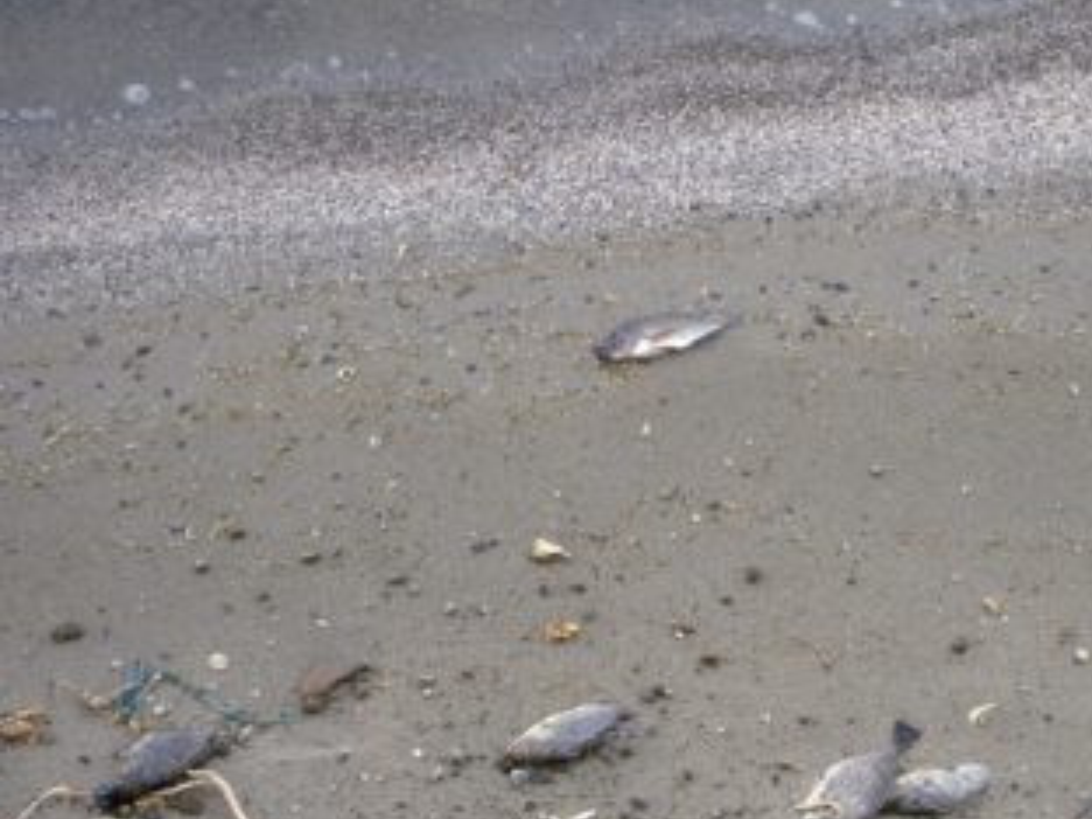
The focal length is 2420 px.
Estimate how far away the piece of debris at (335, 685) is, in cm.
402.0
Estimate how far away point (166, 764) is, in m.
3.84
